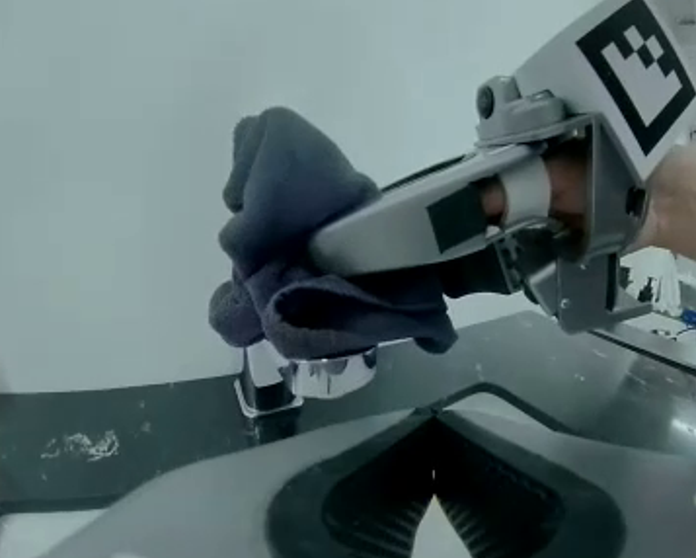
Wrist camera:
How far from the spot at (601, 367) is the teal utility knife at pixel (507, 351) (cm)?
Not in the image.

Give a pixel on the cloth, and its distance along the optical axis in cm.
(297, 235), 12.0 cm

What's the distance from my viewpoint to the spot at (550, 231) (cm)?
11.2

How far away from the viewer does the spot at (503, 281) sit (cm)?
15.8

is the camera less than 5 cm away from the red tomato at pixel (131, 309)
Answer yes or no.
No red tomato in view.

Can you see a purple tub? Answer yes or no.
No.

